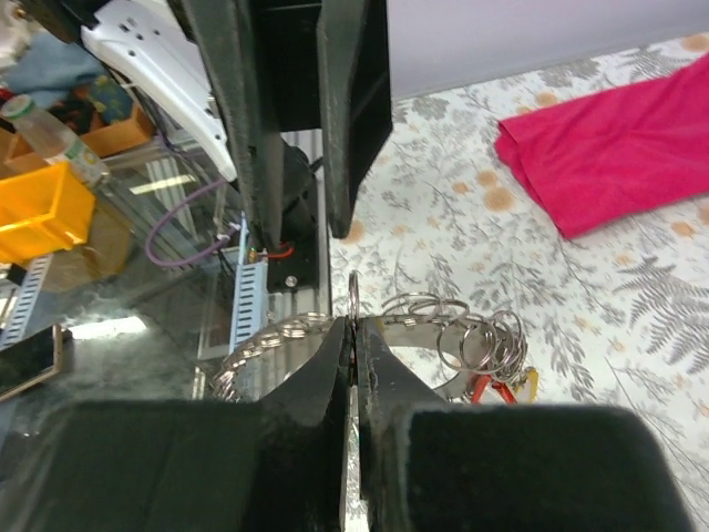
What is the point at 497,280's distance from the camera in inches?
20.21

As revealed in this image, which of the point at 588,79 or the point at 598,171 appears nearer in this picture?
the point at 598,171

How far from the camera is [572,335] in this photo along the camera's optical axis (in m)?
0.46

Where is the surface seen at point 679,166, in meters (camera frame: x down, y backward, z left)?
(-0.125, -0.513, -0.384)

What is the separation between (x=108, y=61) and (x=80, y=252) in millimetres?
380

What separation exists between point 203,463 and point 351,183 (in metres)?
0.11

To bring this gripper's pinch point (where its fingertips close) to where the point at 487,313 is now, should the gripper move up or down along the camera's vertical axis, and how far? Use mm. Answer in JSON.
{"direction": "down", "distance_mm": 29}

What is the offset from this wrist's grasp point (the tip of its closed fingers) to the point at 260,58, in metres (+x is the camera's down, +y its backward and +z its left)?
(-0.095, -0.005, 0.034)

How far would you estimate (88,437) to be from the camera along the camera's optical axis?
1.29 inches

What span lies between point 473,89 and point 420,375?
18.78 inches

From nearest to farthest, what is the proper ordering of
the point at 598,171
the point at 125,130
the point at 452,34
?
the point at 598,171
the point at 452,34
the point at 125,130

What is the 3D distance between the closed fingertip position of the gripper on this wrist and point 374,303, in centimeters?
38.5

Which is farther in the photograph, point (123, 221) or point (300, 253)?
point (123, 221)

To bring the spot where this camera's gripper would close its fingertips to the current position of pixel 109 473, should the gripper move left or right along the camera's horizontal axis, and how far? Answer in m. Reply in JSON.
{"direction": "left", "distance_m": 0.017}

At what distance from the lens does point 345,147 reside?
132mm

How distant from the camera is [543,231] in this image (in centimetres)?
53.4

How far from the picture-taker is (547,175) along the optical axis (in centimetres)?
55.4

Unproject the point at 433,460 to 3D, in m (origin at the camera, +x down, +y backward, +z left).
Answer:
(0.014, -0.031, -0.005)

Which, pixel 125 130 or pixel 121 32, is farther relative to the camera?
pixel 125 130

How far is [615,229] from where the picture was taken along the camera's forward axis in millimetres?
514

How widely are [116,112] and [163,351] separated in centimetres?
50.9

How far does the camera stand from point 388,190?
2.042 ft

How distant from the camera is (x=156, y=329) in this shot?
583 mm

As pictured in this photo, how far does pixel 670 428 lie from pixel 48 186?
2.961ft

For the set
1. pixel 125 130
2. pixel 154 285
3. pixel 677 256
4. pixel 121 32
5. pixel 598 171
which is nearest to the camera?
pixel 121 32

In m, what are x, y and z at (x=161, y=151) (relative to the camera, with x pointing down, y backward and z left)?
(-0.218, -0.787, 0.360)

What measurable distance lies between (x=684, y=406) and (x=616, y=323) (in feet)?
0.31
